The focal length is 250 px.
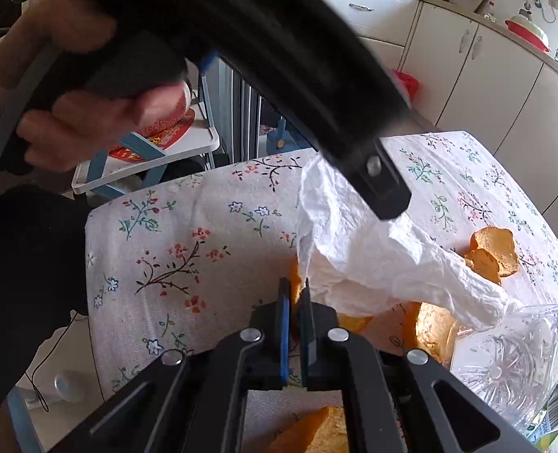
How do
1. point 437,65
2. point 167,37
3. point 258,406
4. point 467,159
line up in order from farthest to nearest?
1. point 437,65
2. point 467,159
3. point 258,406
4. point 167,37

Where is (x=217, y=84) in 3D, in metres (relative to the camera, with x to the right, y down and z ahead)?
(-0.126, -0.281, 0.431)

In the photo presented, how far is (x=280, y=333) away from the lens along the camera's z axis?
0.081 metres

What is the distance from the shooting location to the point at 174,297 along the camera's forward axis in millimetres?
126

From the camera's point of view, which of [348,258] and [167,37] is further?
[348,258]

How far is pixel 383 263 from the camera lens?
112 mm

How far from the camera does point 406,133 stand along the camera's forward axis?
43.84 inches

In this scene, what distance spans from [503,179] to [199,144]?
454 millimetres

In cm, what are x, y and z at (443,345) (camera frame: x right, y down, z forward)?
(7.9, 5.9, 9.3)

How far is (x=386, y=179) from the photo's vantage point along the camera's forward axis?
82mm

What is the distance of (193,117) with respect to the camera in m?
0.401

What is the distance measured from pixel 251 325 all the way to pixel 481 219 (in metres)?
0.241

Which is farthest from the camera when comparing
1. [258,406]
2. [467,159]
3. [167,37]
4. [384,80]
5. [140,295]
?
[467,159]

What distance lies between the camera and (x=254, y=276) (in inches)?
5.52

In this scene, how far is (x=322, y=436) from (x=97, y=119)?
0.552 ft

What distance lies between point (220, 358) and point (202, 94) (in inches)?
16.16

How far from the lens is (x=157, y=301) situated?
12.2 cm

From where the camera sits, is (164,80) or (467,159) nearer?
(164,80)

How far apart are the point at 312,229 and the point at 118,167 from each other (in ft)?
1.092

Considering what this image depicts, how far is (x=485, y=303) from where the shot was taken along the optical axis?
3.40 inches

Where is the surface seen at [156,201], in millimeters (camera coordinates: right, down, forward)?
(-86, -17, 162)

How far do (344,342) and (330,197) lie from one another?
0.075 meters

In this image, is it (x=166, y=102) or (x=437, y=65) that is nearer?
(x=166, y=102)
